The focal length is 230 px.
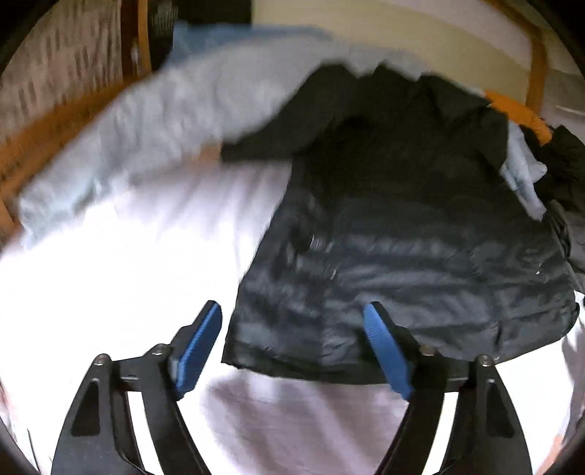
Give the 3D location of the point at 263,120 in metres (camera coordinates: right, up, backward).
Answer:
(-0.061, 0.274, -0.444)

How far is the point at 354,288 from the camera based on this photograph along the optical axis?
0.606ft

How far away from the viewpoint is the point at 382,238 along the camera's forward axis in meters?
0.229

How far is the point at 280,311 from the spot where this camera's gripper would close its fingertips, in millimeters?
37

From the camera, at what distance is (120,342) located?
0.148 metres

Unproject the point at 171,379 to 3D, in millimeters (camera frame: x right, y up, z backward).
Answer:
(-42, -48, -60)

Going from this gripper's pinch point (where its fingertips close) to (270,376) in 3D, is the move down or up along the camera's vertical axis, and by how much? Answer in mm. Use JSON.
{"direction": "down", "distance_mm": 62}

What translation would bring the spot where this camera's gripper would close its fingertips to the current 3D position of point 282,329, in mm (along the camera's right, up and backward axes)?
(-6, -27, -24)

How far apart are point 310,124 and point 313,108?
33 mm

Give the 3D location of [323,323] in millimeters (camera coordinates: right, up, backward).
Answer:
(24, -60, -163)

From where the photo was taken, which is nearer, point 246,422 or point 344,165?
point 246,422

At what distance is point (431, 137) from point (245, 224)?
408mm

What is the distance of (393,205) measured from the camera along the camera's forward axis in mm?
270

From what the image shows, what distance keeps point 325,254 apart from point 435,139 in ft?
1.241

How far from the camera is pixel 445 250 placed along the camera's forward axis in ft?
0.696

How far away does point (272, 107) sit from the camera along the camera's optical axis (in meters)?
0.430

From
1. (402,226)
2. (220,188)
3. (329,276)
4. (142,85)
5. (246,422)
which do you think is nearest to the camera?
(246,422)

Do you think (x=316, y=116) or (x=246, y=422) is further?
(x=316, y=116)

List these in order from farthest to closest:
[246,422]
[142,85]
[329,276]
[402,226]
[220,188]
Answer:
[142,85], [220,188], [402,226], [329,276], [246,422]

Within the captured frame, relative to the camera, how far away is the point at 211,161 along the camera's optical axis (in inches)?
15.62

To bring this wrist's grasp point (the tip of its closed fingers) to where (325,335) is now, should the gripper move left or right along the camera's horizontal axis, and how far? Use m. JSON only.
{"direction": "right", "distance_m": 0.026}

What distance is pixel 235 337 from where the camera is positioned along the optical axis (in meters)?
0.144

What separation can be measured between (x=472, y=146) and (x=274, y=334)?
53.3 cm

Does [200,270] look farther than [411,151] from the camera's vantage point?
No

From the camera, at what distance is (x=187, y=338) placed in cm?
7.9

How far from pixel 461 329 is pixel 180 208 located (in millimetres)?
357

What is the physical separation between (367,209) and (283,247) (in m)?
0.131
